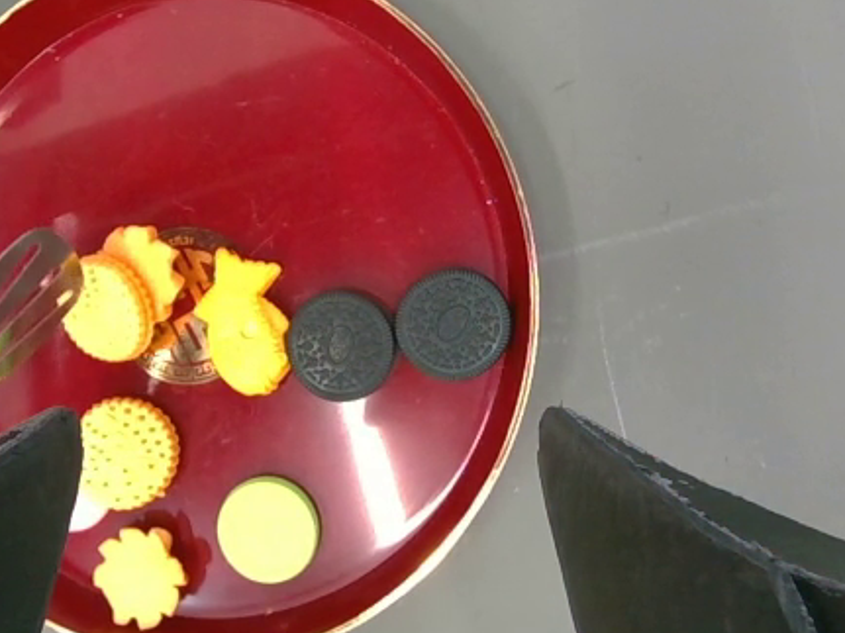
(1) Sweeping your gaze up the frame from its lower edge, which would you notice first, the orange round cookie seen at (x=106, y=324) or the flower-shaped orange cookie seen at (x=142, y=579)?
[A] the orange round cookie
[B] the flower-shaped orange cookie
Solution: B
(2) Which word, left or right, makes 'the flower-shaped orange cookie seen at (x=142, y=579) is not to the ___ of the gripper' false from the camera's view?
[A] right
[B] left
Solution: B
